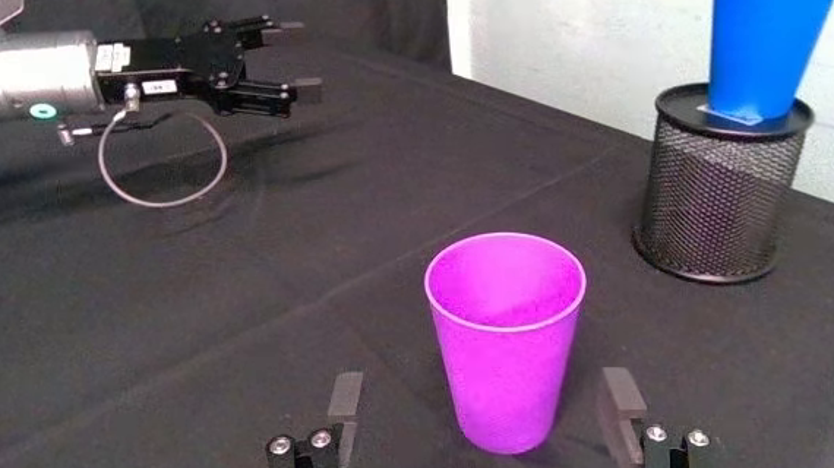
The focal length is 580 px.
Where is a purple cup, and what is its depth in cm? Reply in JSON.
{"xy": [506, 342], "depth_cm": 20.5}
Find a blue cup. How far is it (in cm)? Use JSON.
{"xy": [773, 29], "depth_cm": 29.4}
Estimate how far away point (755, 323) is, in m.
0.313
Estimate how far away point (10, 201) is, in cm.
49.1
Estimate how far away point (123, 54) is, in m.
0.404
